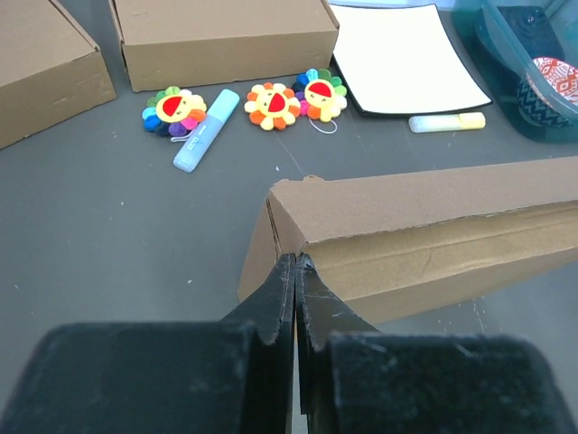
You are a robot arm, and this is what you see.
Question: If the picture were rotated 90 degrees to the left, would the rainbow flower toy at (173, 113) sit above or below the orange-and-yellow flower toy at (272, 106)?
Answer: Below.

Question: If you stuck a marker halfway between the orange-and-yellow flower toy at (272, 106) and the rainbow flower toy at (173, 113), which side of the marker would the orange-and-yellow flower toy at (272, 106) be on, left or right?
Answer: Right.

